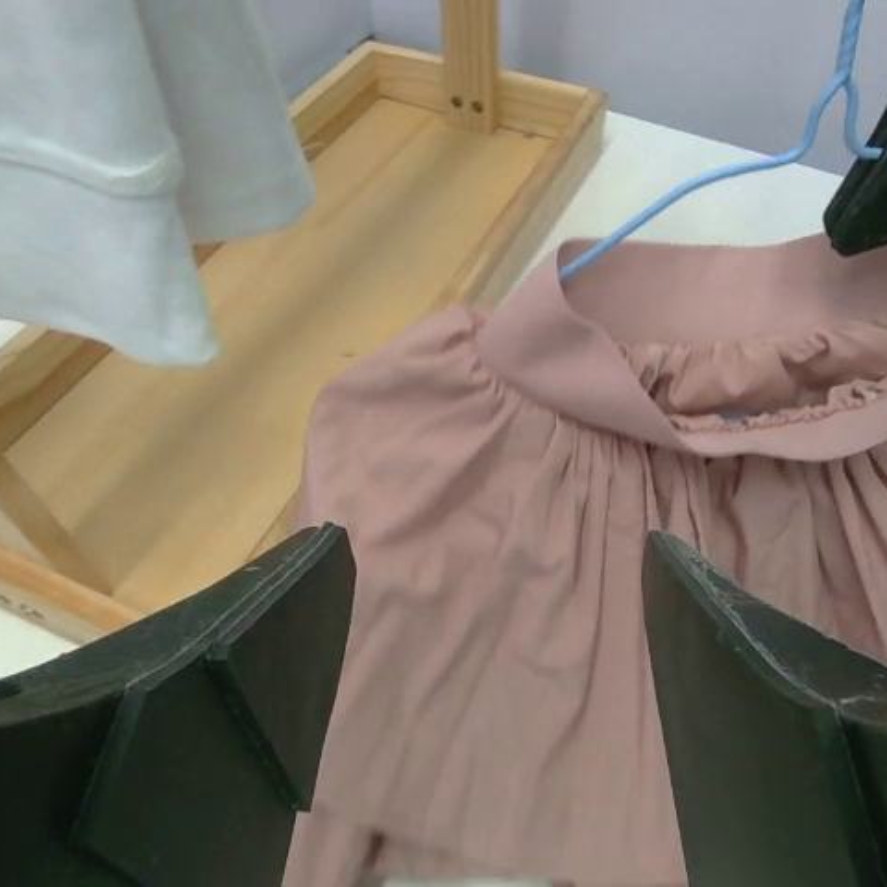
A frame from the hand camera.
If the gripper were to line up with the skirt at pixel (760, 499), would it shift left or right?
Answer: right
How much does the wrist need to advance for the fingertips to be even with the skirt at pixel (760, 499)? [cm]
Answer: about 13.1 centimetres
